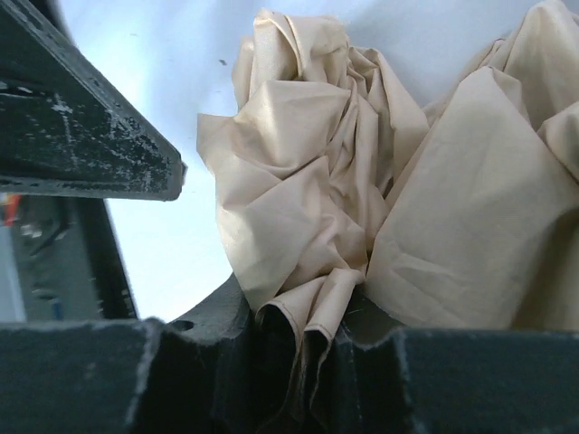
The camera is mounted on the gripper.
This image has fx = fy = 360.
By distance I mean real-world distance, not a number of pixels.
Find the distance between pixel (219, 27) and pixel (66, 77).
14.9 centimetres.
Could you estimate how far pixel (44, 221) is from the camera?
30.7 centimetres.
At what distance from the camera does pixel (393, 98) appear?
13.4 centimetres.
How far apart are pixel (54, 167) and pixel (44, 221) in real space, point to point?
26.2 centimetres.
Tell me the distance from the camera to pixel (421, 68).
15.6 centimetres.
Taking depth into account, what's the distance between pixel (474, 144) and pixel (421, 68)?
6.6 centimetres.
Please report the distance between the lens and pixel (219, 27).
21.7 centimetres.
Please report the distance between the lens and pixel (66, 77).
9.3 centimetres.
